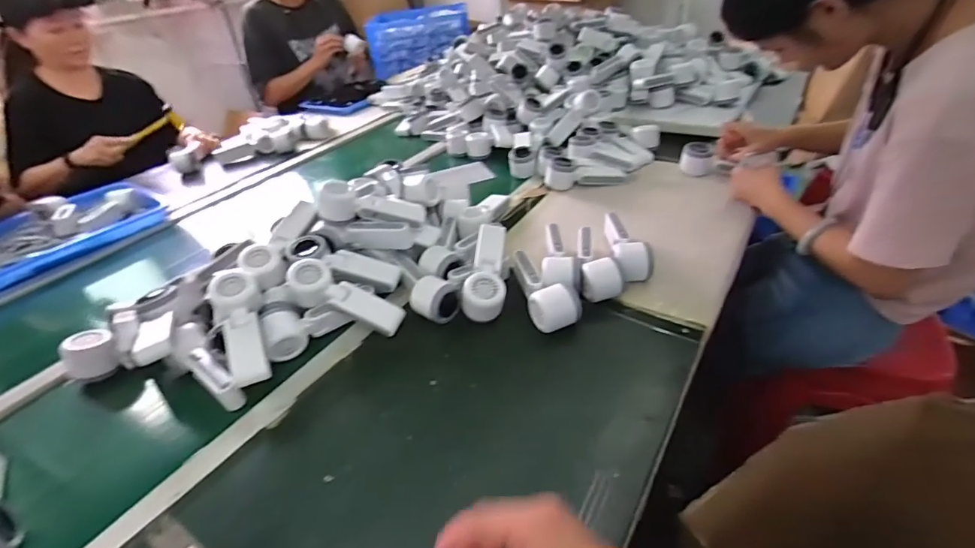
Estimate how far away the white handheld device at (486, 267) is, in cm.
68.8
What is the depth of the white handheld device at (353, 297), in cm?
66.2
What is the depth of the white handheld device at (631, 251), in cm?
74.0
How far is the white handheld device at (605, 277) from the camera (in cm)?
71.7
